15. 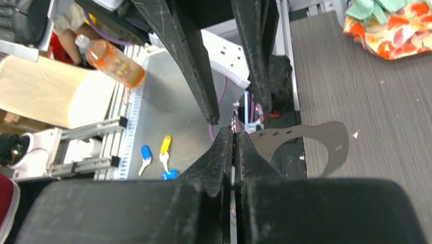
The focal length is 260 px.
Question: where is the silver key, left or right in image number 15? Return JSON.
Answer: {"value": "left"}

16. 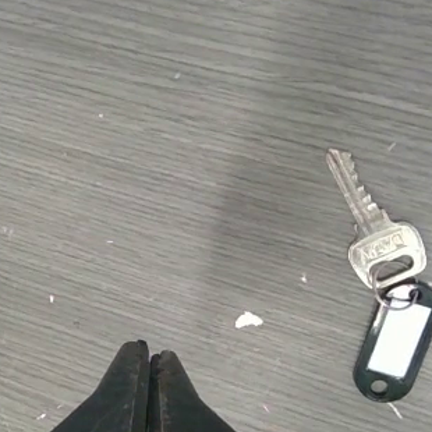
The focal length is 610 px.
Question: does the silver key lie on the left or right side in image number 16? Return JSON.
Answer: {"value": "right"}

